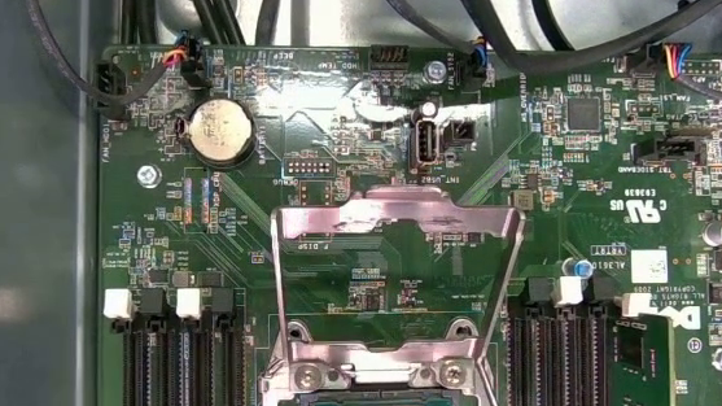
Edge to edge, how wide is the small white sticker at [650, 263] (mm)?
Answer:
13 millimetres
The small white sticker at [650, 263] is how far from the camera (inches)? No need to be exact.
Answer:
7 inches
